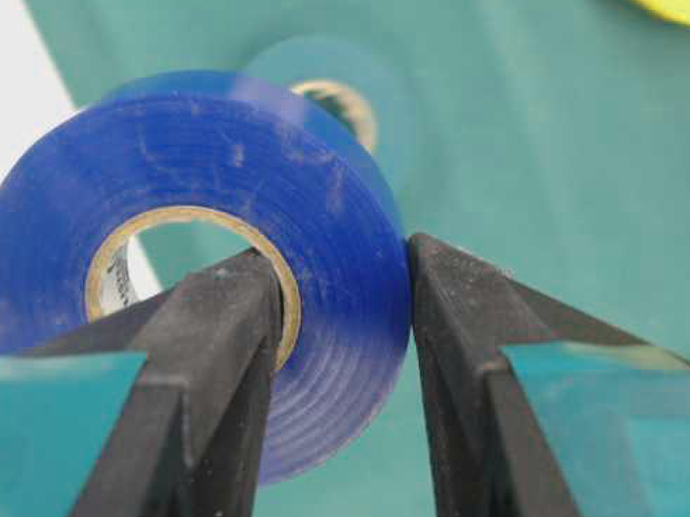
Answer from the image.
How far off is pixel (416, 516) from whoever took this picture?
379 millimeters
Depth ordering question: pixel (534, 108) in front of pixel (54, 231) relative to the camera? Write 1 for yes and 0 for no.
0
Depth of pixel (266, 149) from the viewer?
129 millimeters
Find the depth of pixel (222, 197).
133 millimeters
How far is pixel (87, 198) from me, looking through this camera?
134 millimeters
